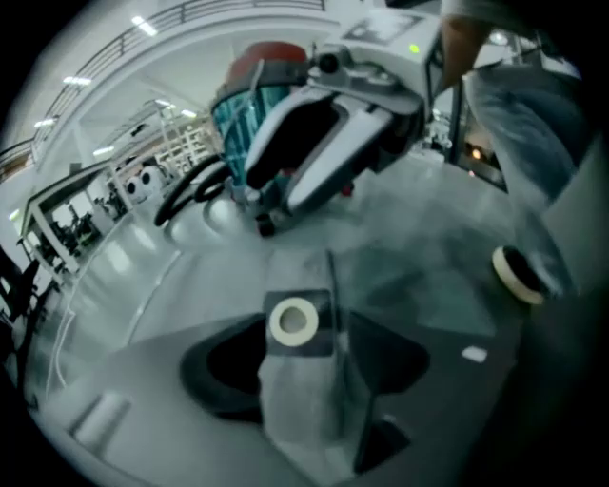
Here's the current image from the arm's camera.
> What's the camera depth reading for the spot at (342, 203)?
I'd estimate 41.5 centimetres.
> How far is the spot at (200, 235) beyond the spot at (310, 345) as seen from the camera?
Something like 21.4 centimetres.
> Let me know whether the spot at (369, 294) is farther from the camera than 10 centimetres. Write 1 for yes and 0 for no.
1
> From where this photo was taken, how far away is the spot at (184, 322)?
17.4 centimetres from the camera.
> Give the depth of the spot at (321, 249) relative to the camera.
I'd say 27.9 centimetres.
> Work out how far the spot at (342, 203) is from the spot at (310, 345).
My estimate is 37.5 centimetres.
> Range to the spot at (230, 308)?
About 19.5 centimetres from the camera.
